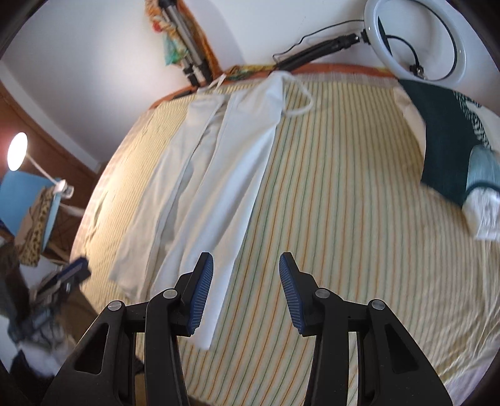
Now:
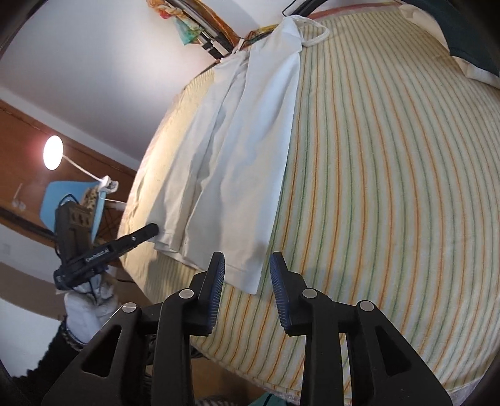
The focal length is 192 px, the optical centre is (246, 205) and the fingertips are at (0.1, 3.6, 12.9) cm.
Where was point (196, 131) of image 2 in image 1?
[161, 180]
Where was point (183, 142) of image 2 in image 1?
[147, 187]
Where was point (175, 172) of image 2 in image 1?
[138, 219]
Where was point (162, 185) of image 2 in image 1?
[124, 226]
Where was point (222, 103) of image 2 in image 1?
[191, 158]
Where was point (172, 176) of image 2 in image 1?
[135, 223]
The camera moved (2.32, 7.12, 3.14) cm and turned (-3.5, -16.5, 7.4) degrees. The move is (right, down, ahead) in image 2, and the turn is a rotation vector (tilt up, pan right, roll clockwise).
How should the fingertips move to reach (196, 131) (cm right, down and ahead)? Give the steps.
In image 1: (161, 180)
Lens distortion: too large to triangulate
Depth by eye: about 28.2 cm
Right of the camera: about -8.0 cm
Down from the camera: about -11.7 cm
From the fingertips = (right, down, depth) - fingertips = (-8.0, -11.7, 28.2) - (0.1, 3.6, 12.9) = (-8.1, -15.3, 15.3) cm
Between the fingers? no
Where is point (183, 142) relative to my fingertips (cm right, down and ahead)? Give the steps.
In image 1: (147, 187)
Lens distortion: too large to triangulate
Depth by eye: about 29.1 cm
Right of the camera: about -10.2 cm
Down from the camera: about -10.2 cm
From the fingertips = (right, down, depth) - fingertips = (-10.2, -10.2, 29.1) - (0.1, 3.6, 12.9) = (-10.3, -13.8, 16.2) cm
Between the fingers? no
